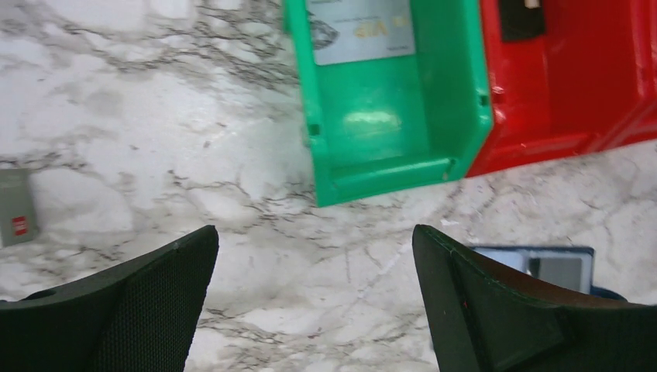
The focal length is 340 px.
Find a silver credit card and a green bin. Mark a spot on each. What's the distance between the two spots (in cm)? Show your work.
Silver credit card: pixel (361, 29), depth: about 27.4 cm
Green bin: pixel (395, 94), depth: about 28.6 cm
Gap across the image: about 5.9 cm
Depth gap = 28.6 - 27.4 = 1.2 cm
Distance = sqrt(gap across the image^2 + depth gap^2) = sqrt(5.9^2 + 1.2^2) = 6.0 cm
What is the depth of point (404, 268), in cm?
30.4
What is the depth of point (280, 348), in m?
0.295
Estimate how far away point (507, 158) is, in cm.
26.0
